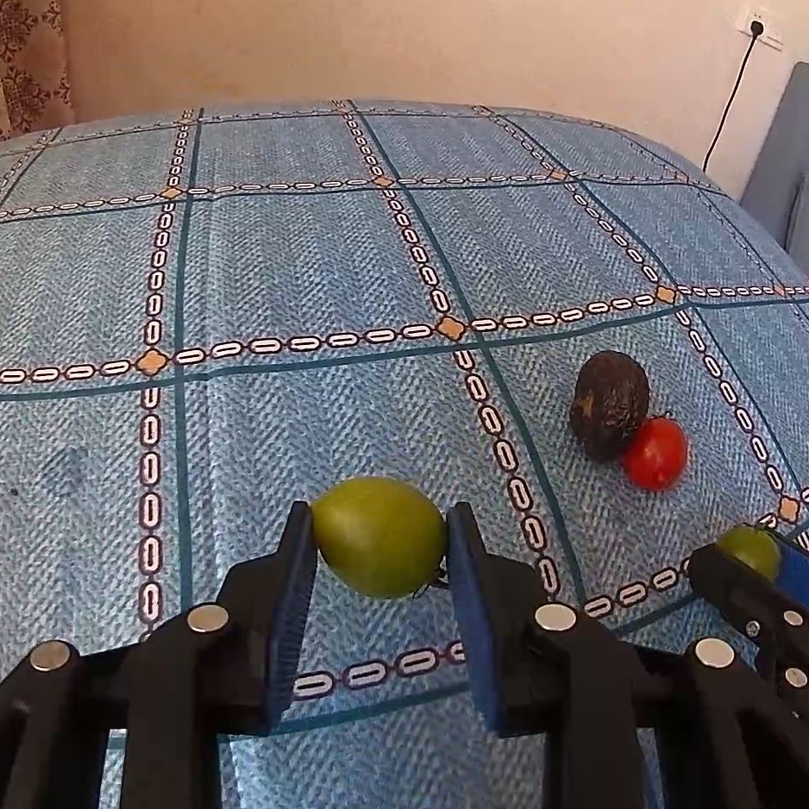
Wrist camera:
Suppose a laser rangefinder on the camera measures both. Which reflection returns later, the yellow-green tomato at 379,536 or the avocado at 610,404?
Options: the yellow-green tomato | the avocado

the avocado

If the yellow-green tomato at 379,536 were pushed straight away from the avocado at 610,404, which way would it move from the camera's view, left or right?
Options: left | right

left

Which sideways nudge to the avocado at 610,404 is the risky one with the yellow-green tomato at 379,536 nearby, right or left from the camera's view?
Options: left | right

left

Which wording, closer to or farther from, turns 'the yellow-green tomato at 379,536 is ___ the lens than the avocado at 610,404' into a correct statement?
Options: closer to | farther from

closer to

